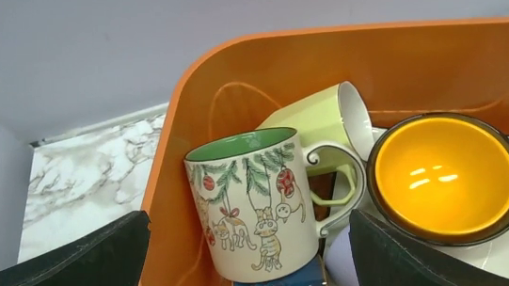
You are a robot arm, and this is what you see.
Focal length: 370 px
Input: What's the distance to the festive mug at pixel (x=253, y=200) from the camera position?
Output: about 28.8 cm
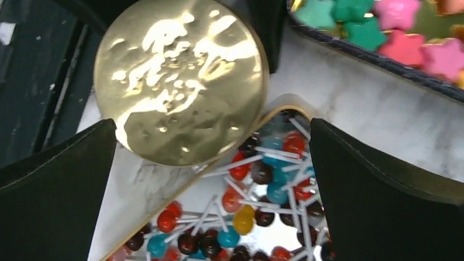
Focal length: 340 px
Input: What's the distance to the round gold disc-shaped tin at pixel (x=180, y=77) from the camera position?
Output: about 15.5 cm
